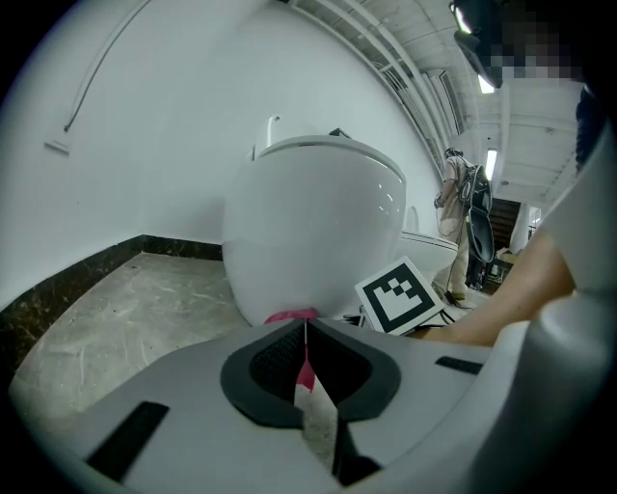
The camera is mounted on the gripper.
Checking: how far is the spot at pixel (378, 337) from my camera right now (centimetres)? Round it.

7 centimetres

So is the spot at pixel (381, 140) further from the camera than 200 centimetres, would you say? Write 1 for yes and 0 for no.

0

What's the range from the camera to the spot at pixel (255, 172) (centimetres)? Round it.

26 centimetres

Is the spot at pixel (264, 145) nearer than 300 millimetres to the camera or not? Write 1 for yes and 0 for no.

0

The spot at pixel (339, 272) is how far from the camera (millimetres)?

222 millimetres

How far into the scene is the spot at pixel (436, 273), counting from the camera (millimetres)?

803 millimetres

